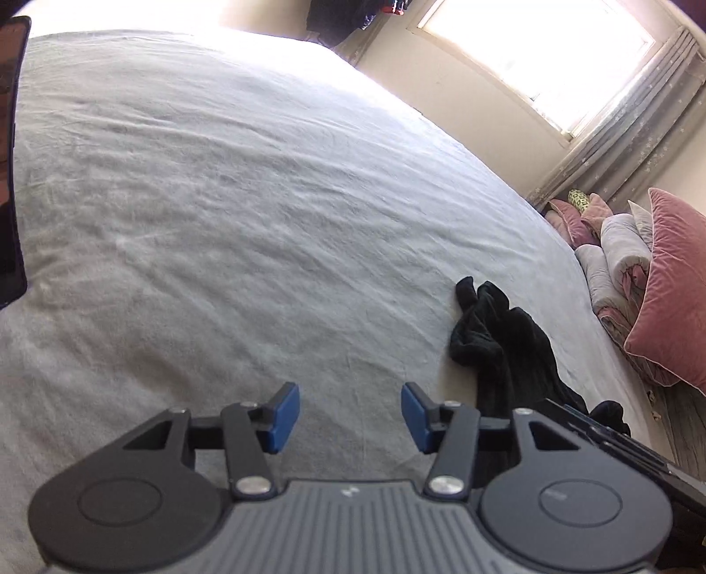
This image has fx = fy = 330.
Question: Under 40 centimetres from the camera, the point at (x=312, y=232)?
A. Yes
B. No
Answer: A

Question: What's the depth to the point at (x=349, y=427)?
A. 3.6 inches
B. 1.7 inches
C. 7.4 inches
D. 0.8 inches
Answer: C

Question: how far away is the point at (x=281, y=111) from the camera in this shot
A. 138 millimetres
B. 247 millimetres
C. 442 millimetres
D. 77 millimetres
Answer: C

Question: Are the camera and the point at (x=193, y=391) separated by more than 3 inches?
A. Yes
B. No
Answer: A

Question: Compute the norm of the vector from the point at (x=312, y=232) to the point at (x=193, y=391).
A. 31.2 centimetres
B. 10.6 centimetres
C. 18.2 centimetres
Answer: C

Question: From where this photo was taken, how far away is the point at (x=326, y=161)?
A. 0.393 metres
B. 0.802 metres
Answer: A

